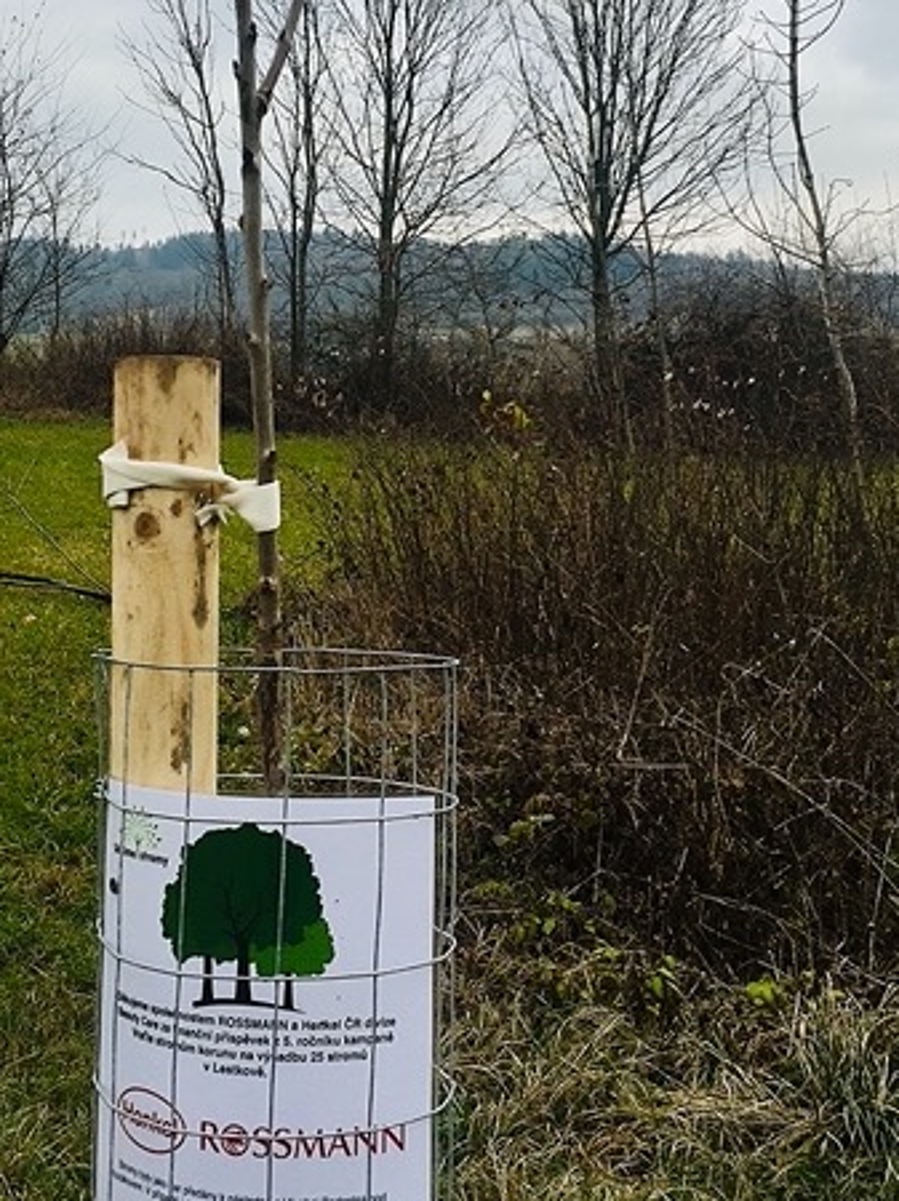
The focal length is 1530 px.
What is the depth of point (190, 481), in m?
1.649
